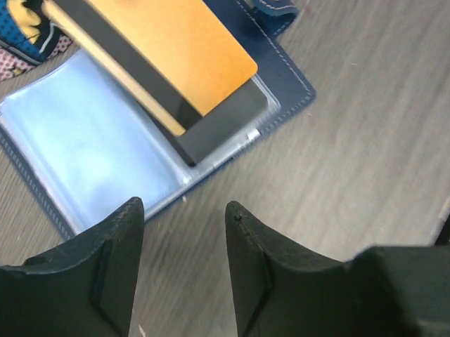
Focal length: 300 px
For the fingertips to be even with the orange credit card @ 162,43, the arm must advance 4.4 cm.
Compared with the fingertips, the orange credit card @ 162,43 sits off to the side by 0.9 cm left.
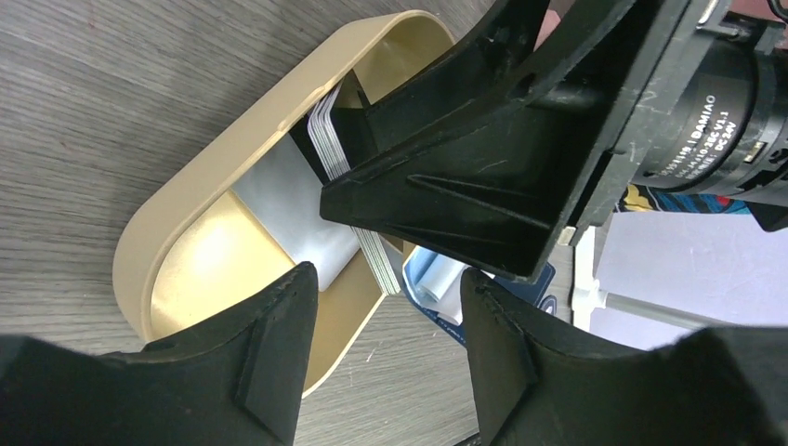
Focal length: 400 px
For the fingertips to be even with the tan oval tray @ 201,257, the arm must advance 1.6 cm.
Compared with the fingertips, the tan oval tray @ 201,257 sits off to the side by 7.9 cm left.
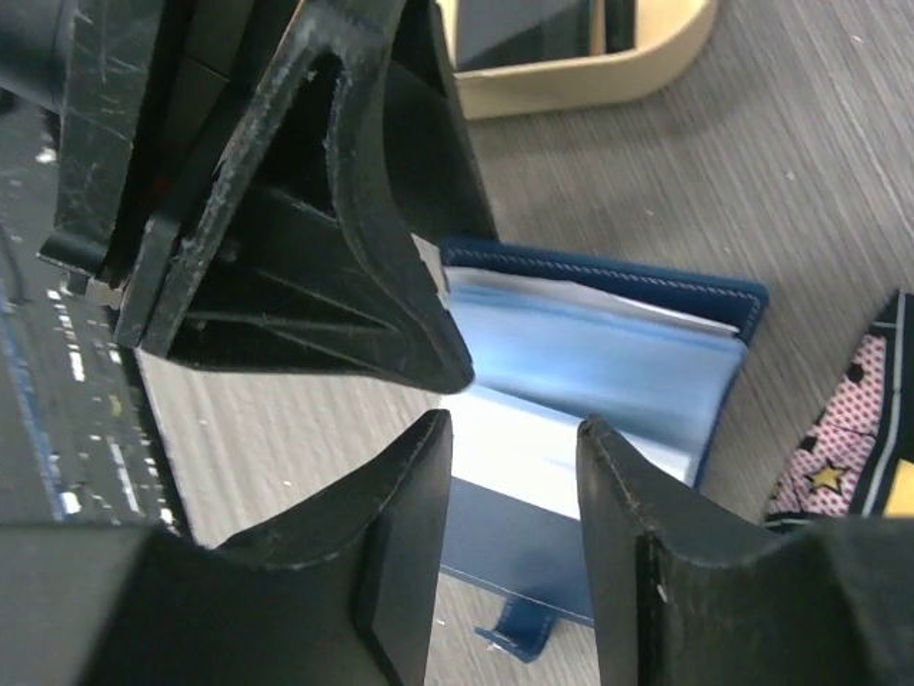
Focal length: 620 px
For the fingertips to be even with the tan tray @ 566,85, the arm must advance 13.2 cm.
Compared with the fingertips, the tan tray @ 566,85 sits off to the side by 1.9 cm right.
